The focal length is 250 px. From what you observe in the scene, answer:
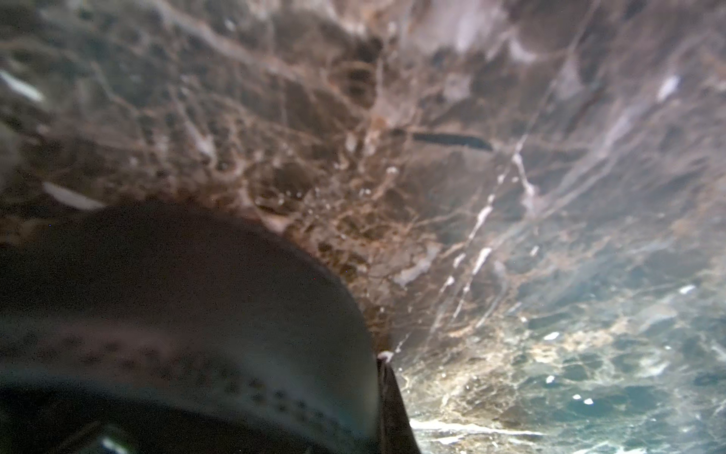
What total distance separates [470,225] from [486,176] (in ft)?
0.038

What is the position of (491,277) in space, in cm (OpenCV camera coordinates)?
(3.6, 1.2, 7.0)

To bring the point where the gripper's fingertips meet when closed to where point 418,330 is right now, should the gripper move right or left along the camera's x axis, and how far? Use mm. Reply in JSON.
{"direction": "right", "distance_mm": 18}

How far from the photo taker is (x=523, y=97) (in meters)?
0.047

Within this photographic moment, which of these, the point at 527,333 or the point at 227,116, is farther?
the point at 527,333

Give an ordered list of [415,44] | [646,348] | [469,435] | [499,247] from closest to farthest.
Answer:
[415,44] → [499,247] → [646,348] → [469,435]

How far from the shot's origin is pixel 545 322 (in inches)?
3.14

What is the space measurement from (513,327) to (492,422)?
6.3 cm

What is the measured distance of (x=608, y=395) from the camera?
4.04 inches

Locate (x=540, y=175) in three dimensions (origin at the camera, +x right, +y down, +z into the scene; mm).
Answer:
(39, -11, 55)

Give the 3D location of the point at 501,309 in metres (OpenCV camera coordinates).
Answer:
(0.043, 0.022, 0.076)

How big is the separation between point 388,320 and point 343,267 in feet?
0.079

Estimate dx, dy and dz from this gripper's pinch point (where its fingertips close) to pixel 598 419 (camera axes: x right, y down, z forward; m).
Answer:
(0.107, 0.028, 0.018)

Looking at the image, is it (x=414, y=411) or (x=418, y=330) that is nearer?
(x=418, y=330)

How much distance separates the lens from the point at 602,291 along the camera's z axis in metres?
0.073

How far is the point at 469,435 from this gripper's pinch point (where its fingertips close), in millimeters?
71

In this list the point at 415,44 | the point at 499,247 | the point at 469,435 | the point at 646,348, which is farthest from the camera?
the point at 469,435

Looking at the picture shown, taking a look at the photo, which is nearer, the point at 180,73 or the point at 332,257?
the point at 180,73

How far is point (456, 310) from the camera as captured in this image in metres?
0.076

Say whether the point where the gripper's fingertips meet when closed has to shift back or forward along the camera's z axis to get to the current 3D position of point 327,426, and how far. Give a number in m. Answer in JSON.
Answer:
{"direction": "back", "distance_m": 0.042}

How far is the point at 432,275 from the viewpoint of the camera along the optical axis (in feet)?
0.227

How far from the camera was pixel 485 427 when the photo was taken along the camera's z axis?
0.117 metres

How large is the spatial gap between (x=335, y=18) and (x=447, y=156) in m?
0.031

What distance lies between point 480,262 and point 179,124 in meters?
0.074

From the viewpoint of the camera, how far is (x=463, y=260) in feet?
0.219

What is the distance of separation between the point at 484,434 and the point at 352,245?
4.75 inches

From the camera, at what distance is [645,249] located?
0.065 metres
